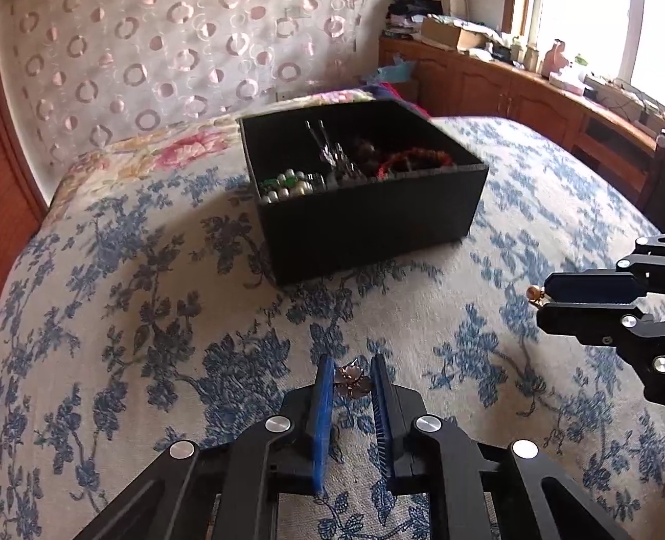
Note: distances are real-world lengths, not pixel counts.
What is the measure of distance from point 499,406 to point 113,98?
215.1 centimetres

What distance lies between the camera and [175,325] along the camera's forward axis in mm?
157

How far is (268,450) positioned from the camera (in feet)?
0.222

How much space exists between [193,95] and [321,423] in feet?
6.781

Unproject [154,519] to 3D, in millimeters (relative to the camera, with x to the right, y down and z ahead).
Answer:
(-38, 50, 42)

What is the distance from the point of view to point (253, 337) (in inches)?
5.97

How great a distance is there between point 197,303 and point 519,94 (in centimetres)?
152.1

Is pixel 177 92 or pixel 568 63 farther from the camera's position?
pixel 177 92

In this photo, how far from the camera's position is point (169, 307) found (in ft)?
0.542

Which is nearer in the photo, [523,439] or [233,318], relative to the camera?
[523,439]

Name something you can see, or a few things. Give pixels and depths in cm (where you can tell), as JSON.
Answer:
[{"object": "patterned curtain", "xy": [175, 41]}, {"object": "black open box", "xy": [373, 213], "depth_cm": 15.5}, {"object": "pearl", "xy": [534, 290], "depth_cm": 13.9}, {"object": "blue floral cover", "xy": [148, 296], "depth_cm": 17.0}, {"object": "cluttered wooden cabinet", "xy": [532, 92], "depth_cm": 100.0}, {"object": "small pinkish flower-shaped ornament", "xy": [353, 381], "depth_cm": 12.5}]

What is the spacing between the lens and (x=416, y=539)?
0.277 feet

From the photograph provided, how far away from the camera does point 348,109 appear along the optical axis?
0.229 m

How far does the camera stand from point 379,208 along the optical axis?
0.154m

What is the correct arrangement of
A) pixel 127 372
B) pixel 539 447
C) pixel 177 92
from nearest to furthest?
1. pixel 539 447
2. pixel 127 372
3. pixel 177 92

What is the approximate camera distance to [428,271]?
17.8cm

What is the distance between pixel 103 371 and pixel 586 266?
326 mm

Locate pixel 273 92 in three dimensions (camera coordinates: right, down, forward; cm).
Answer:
(-40.2, -116.4, 180.7)
